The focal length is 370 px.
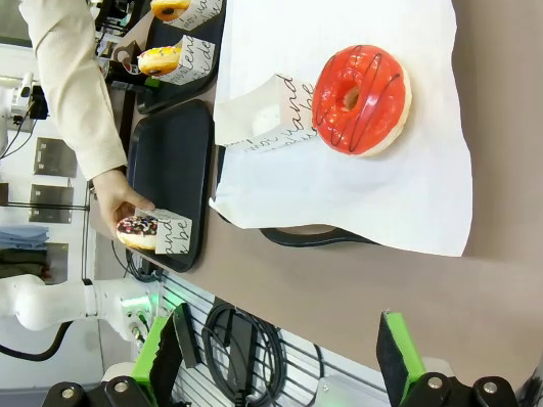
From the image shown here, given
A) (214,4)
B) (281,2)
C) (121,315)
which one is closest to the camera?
(281,2)

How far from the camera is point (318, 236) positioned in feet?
1.081

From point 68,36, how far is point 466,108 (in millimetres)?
636

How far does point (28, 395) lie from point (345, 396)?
15.063 feet

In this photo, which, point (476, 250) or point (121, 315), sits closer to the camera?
point (476, 250)

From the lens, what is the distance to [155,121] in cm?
68.1

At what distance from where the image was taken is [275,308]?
398 millimetres

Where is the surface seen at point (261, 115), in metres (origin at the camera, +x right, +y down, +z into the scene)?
(-0.010, -0.086, 0.355)

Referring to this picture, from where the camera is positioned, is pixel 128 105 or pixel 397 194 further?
pixel 128 105

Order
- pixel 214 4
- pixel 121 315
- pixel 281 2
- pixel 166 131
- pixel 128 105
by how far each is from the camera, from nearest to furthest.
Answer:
pixel 281 2, pixel 214 4, pixel 166 131, pixel 128 105, pixel 121 315

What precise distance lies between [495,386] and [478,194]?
7.58 inches

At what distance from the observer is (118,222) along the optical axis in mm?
575

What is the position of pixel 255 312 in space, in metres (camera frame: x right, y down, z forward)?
(-0.019, 0.129, 0.425)

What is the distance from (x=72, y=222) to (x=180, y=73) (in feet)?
12.736

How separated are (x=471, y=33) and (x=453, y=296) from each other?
0.208 m

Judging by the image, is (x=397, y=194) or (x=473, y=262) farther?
(x=397, y=194)

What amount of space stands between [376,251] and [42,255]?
13.874ft

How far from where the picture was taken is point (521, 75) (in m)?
0.216

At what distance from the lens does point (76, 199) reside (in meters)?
3.767

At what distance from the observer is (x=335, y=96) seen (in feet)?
0.961

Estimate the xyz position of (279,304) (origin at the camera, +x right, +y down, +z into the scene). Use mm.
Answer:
(9, 110, 395)

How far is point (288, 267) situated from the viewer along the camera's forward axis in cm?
38.8

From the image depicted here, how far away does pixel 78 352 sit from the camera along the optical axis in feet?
12.042
